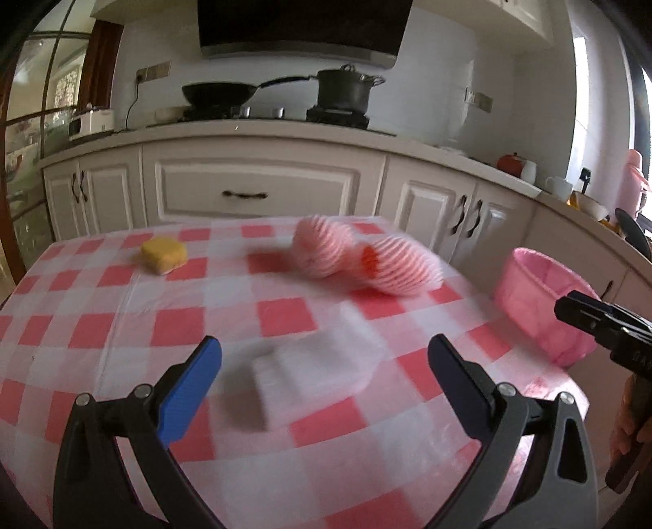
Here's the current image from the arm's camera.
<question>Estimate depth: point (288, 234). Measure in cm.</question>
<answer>44.1 cm</answer>
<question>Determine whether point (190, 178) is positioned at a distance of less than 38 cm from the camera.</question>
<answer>no</answer>
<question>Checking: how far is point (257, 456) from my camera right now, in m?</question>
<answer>0.131 m</answer>
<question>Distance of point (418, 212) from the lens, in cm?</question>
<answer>68.8 cm</answer>
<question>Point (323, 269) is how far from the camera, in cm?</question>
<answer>30.7 cm</answer>
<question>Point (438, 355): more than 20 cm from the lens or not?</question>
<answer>no</answer>
